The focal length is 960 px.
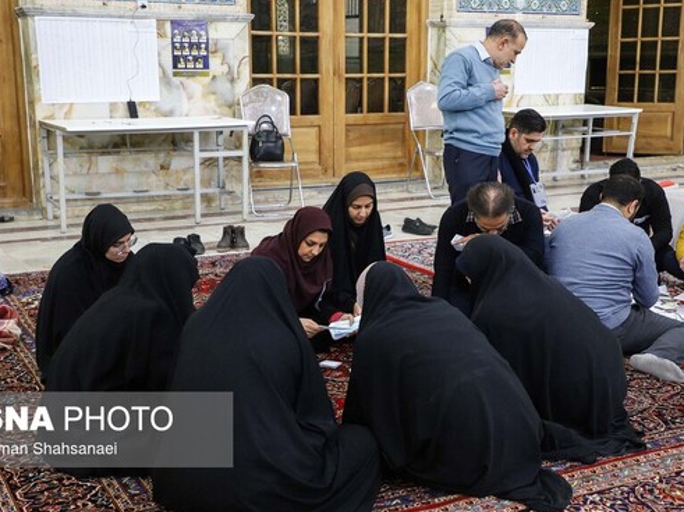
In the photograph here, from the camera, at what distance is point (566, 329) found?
8.68 ft

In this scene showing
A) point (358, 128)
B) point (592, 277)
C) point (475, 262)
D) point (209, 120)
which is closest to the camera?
point (475, 262)

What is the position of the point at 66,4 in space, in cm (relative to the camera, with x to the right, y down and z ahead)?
(-174, -159, 609)

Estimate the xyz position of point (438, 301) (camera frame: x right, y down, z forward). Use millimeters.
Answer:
(253, 119, 2509)

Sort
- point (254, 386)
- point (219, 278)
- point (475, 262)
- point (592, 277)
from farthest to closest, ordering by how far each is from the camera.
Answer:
point (219, 278), point (592, 277), point (475, 262), point (254, 386)

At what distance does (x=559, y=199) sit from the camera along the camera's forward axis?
7186mm

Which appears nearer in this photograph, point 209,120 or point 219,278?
point 219,278

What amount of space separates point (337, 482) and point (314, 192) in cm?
510

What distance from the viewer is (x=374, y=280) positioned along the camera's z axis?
250 centimetres

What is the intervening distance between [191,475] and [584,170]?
6195 mm

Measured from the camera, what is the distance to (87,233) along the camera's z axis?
126 inches

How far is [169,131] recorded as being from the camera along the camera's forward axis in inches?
231

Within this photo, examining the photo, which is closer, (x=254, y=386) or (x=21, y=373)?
(x=254, y=386)

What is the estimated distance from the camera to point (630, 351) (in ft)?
11.5

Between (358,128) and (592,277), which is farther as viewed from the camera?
(358,128)

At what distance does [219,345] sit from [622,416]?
51.7 inches

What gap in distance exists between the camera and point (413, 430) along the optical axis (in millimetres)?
2371

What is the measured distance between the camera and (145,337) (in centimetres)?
259

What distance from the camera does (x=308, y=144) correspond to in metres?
7.31

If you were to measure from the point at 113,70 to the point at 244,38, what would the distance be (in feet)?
3.11

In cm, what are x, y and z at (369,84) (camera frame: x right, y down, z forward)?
(22, -134, 747)

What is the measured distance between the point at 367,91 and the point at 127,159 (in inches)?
79.5

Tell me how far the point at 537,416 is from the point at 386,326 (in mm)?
456
